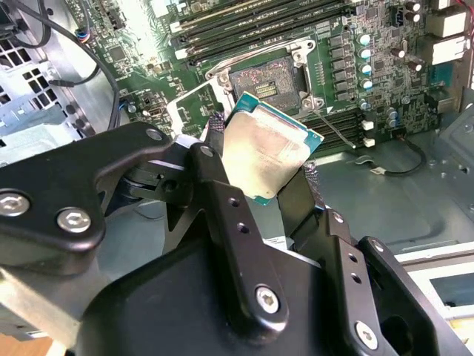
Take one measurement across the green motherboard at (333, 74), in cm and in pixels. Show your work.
Real size ≈ 30.8 cm
Opposite edges: (115, 74), (452, 74)
Apparent size = 452 - 115 = 337 px
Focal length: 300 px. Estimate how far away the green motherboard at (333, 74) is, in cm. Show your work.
Distance from the camera = focal length × real size / apparent size = 300 × 30.8 / 337 = 27.4 cm
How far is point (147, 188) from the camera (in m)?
0.10
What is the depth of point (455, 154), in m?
0.24
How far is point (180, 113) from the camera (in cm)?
30.0
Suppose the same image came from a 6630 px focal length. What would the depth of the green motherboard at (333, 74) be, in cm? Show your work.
Distance from the camera = focal length × real size / apparent size = 6630 × 30.8 / 337 = 605.9 cm
